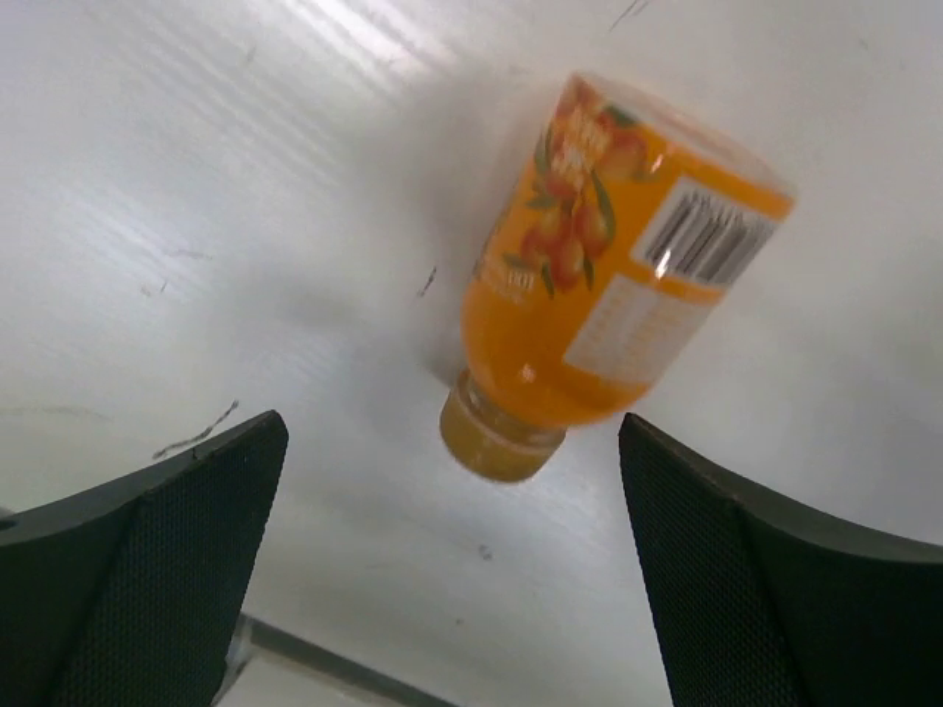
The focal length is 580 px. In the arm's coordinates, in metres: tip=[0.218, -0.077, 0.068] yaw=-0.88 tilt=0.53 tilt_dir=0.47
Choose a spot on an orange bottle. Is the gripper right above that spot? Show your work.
Orange bottle: at (637, 214)
Spot straight below the gripper: (434, 345)
Offset right in the image ~ 0.040 m
Offset up in the image ~ 0.054 m
Image right, in the arm's axes = (cos(yaw), sin(yaw)) = (cos(-0.88), sin(-0.88)) = (0.637, -0.771)
Image up, in the arm's axes = (-sin(yaw), cos(yaw)) = (0.771, 0.637)
Move = offset right * image right + offset up * image up = 0.040 * (0.637, -0.771) + 0.054 * (0.771, 0.637) = (0.067, 0.004) m
Goal = tip + move = (0.218, -0.077) + (0.067, 0.004) = (0.285, -0.073) m
Length of the move = sqrt(0.067**2 + 0.004**2) = 0.067 m
Lined up (within 0.02 m)? 0.067 >= 0.02, so no
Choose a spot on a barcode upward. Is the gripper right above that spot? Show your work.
Barcode upward: at (702, 239)
Spot straight below the gripper: (434, 345)
Offset right in the image ~ 0.056 m
Offset up in the image ~ 0.049 m
Image right, in the arm's axes = (cos(yaw), sin(yaw)) = (cos(-0.88), sin(-0.88)) = (0.637, -0.771)
Image up, in the arm's axes = (-sin(yaw), cos(yaw)) = (0.771, 0.637)
Move = offset right * image right + offset up * image up = 0.056 * (0.637, -0.771) + 0.049 * (0.771, 0.637) = (0.073, -0.012) m
Goal = tip + move = (0.218, -0.077) + (0.073, -0.012) = (0.291, -0.089) m
Length of the move = sqrt(0.073**2 + (-0.012)**2) = 0.074 m
Lined up (within 0.02 m)? 0.074 >= 0.02, so no
